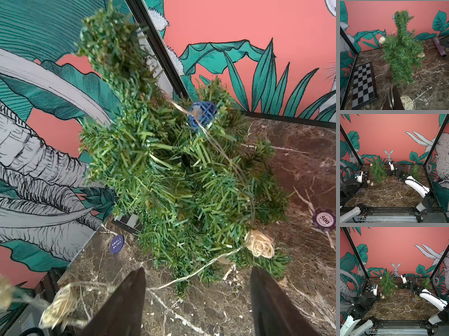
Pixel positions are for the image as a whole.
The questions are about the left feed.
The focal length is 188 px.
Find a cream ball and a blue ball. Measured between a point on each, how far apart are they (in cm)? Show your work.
Cream ball: at (259, 243), depth ≈ 18.9 cm
Blue ball: at (202, 113), depth ≈ 17.4 cm
Gap across the image ≈ 13.0 cm
Depth gap = 18.9 - 17.4 = 1.5 cm
Distance = √(gap across the image² + depth gap²) = √(13.0² + 1.5²) = 13.1 cm
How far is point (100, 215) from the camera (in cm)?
66.7
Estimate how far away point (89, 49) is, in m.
0.126
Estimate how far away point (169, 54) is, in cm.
64.8
